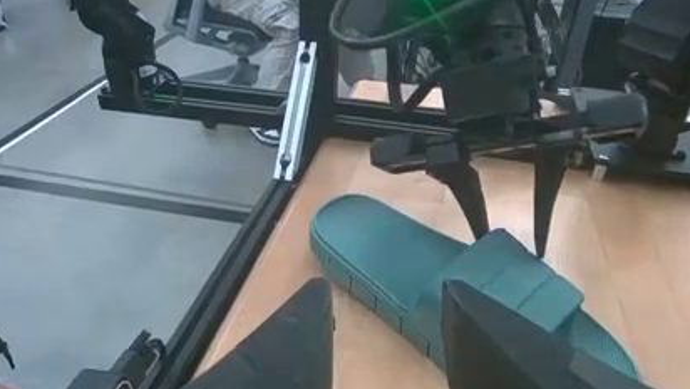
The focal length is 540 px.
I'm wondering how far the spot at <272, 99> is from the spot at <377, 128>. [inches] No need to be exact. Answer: My estimate is 5 in.
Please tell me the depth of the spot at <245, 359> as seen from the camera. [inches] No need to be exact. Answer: Its depth is about 3 in.
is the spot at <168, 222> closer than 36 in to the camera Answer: no
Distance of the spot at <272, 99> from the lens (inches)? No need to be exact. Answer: It's roughly 26 in from the lens.
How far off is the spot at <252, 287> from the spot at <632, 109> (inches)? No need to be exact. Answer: I get 11 in.
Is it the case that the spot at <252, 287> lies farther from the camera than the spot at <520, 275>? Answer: yes
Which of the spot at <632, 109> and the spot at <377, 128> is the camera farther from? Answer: The spot at <377, 128> is further away.
